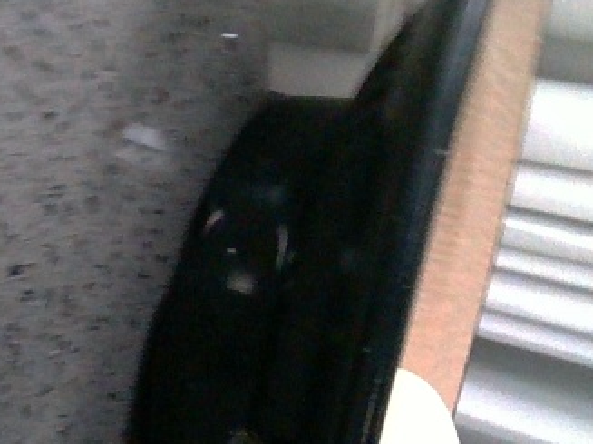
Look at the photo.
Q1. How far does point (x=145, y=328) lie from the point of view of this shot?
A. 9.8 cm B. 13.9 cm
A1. B

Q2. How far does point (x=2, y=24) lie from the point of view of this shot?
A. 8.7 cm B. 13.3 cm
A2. A

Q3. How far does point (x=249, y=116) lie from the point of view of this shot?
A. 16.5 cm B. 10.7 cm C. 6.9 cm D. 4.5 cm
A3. A

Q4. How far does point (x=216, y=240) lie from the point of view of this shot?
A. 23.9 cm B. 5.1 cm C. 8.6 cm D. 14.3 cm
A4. D

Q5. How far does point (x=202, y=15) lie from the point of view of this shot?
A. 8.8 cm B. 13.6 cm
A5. B

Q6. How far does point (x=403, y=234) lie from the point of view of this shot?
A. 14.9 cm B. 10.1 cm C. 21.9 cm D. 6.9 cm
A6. D

